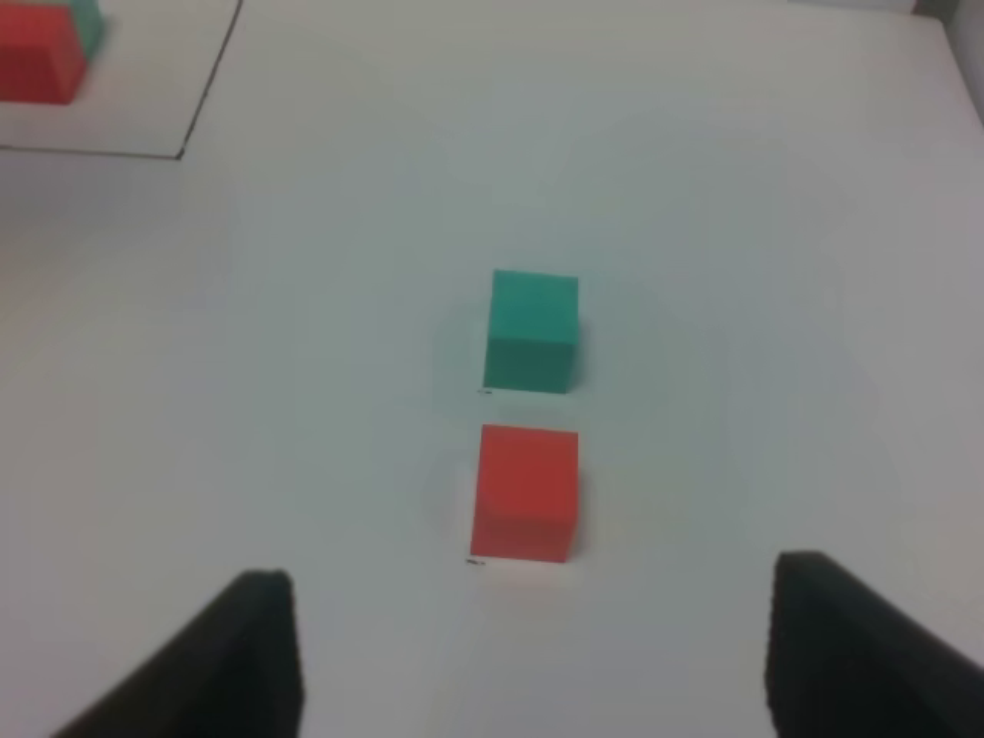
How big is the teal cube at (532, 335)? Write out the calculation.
Real size ~ 5.4 cm
Opposite edges: (528, 389), (538, 274)
Size in the image = sqrt((538 - 528)**2 + (389 - 274)**2) = 115 px
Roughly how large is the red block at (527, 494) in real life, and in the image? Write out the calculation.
Real size ~ 5.3 cm
Opposite edges: (522, 558), (533, 429)
Size in the image = sqrt((533 - 522)**2 + (558 - 429)**2) = 129 px
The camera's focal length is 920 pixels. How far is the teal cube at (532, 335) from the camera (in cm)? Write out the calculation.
Depth = focal length * real size / size in the image = 920 * 5.4 / 115 = 43.2 cm
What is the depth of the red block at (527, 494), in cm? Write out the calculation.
Depth = focal length * real size / size in the image = 920 * 5.3 / 129 = 37.8 cm
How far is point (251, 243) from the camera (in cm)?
49.1
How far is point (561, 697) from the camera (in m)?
0.355
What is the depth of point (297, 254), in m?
0.489
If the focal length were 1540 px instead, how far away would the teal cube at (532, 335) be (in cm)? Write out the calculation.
Depth = focal length * real size / size in the image = 1540 * 5.4 / 115 = 72.3 cm
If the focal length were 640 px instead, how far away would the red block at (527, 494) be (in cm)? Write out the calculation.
Depth = focal length * real size / size in the image = 640 * 5.3 / 129 = 26.3 cm
